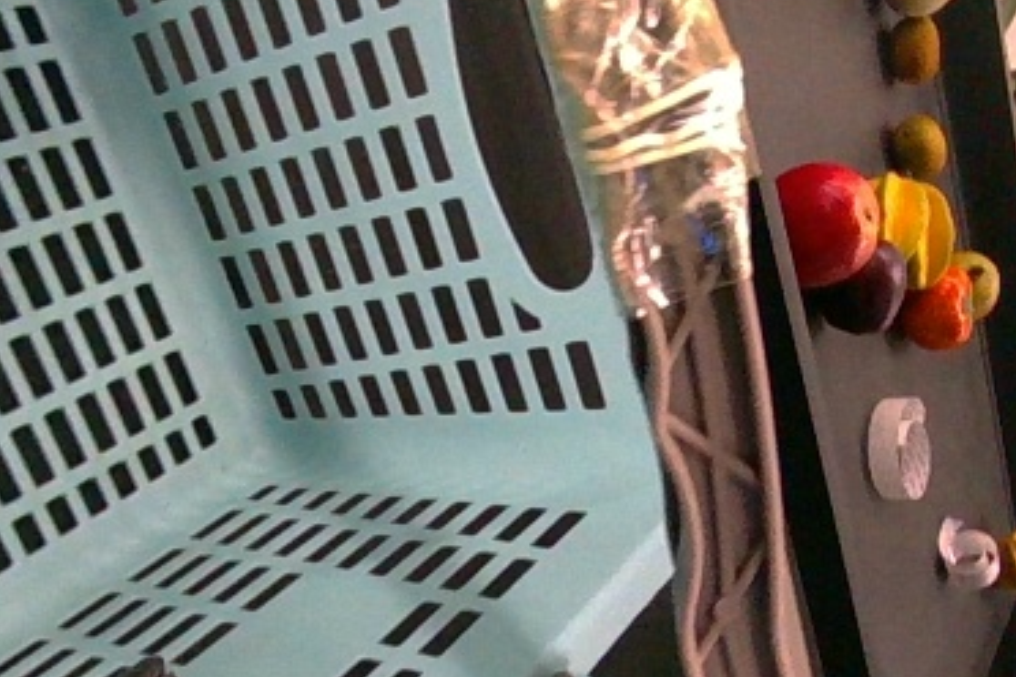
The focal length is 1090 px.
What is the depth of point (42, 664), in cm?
34.3
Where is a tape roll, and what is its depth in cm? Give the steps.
Location: (897, 427)
Opposite edges: (898, 399), (898, 500)
Span in the image = 500 - 399 = 101 px
True span: about 10.2 cm
Distance from the camera = focal length * true span / span in the image = 1090 * 10.2 / 101 = 110.1 cm
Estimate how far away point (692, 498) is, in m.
0.122
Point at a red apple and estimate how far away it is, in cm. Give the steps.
Location: (828, 206)
Opposite edges: (820, 163), (846, 278)
Span in the image = sqrt((846 - 820)^2 + (278 - 163)^2) = 118 px
True span: about 9.3 cm
Distance from the camera = focal length * true span / span in the image = 1090 * 9.3 / 118 = 85.9 cm
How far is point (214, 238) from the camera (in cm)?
41.2
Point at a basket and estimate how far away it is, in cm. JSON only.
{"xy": [124, 296], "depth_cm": 40.3}
